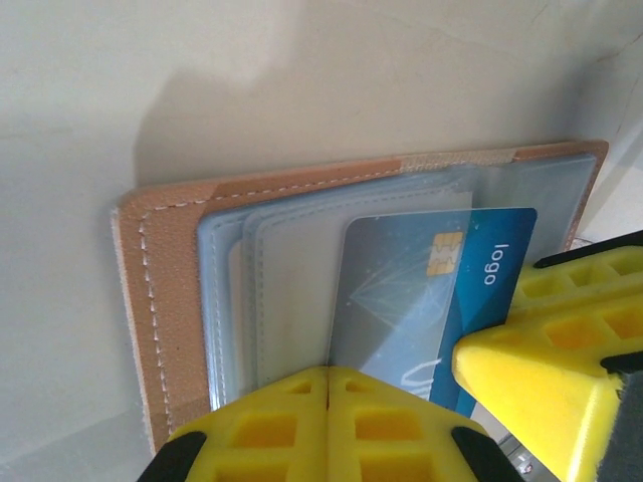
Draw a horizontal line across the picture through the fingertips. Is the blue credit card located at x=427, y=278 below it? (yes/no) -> No
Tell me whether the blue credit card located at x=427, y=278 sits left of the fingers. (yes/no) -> No
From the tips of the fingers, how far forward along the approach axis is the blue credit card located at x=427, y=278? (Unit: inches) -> 0.4 in
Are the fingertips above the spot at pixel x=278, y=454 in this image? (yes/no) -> Yes
